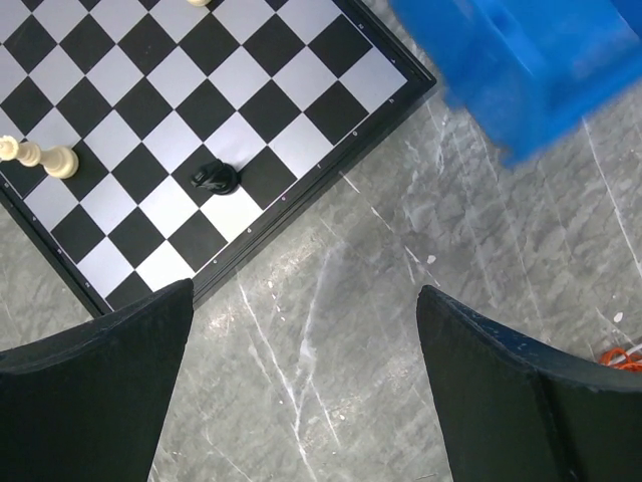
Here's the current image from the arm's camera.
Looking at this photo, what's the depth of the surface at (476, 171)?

From the viewpoint of this photo, the surface at (476, 171) is 11.7 in away.

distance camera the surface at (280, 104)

In this image, the depth of the surface at (280, 104) is roughly 11.6 in.

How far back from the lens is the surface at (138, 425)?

Relative to the camera, the surface at (138, 425) sits at a depth of 4.1 in.

